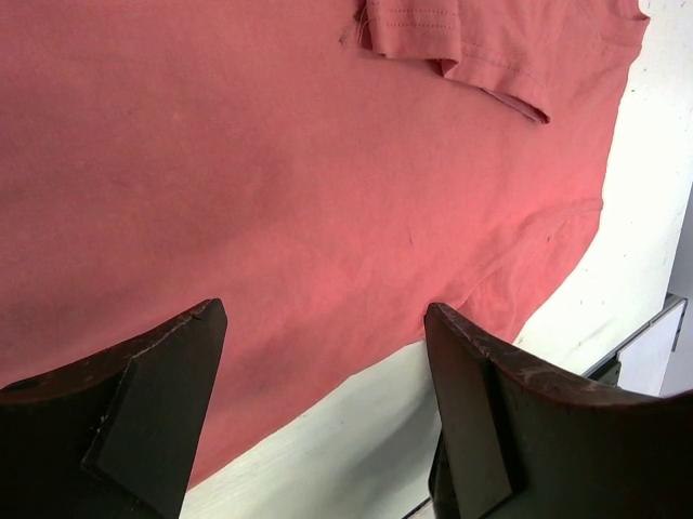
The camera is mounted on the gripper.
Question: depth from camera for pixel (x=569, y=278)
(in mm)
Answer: About 393 mm

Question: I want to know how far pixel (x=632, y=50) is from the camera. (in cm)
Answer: About 32.0 cm

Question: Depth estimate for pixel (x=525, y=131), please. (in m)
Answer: About 0.285 m

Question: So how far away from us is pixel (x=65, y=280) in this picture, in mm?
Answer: About 156 mm

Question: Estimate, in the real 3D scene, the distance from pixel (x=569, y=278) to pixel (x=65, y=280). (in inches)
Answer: About 15.6 in

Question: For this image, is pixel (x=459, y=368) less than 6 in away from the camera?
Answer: Yes

